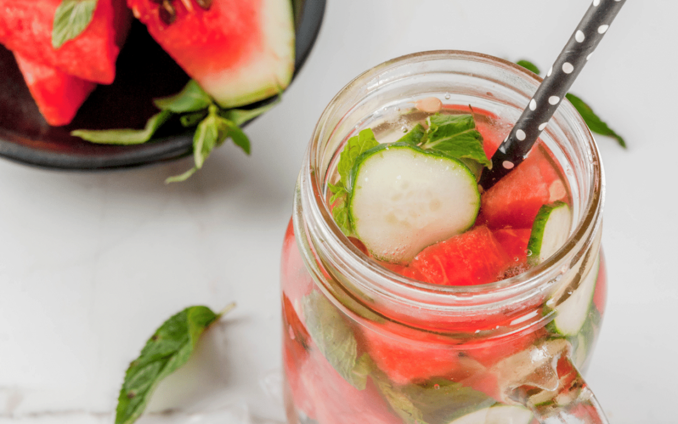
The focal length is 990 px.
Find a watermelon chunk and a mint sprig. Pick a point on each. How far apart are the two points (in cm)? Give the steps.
Watermelon chunk: at (462, 259), depth ≈ 22.8 cm
Mint sprig: at (188, 118), depth ≈ 32.6 cm
Gap across the image ≈ 8.8 cm
Depth gap = 32.6 - 22.8 = 9.8 cm
Straight-line distance = √(gap across the image² + depth gap²) = √(8.8² + 9.8²) = 13.2 cm
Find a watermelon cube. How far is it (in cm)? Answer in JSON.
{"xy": [54, 90], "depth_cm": 33.1}
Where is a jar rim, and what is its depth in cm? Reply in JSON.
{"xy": [449, 291], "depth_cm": 20.9}
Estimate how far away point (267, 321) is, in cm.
32.8
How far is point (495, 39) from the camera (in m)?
0.368
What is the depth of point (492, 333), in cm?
22.2
